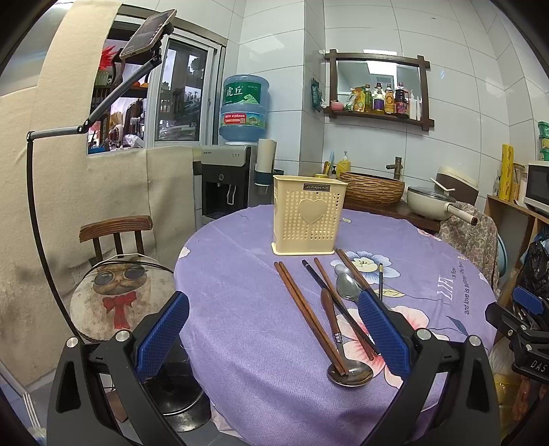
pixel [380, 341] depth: 79 mm
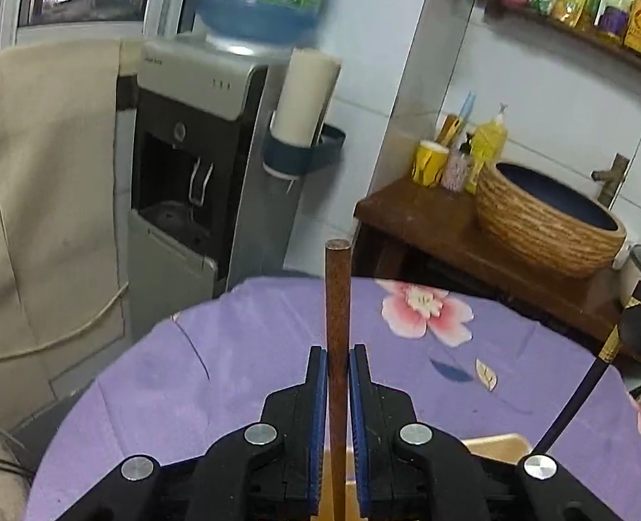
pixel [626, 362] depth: 661 mm
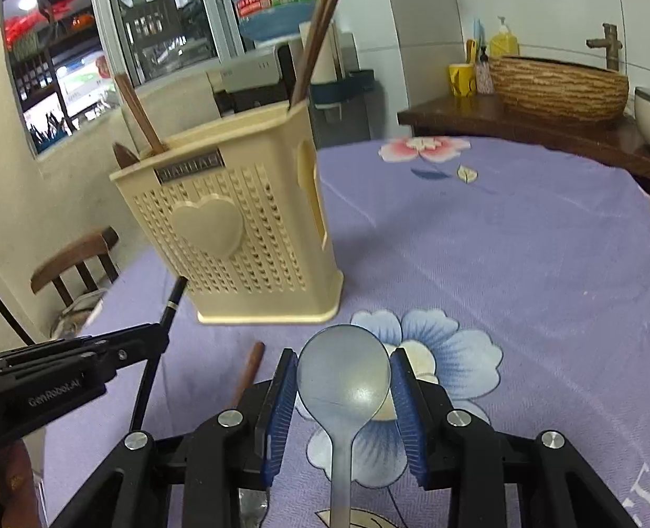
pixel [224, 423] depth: 75 mm
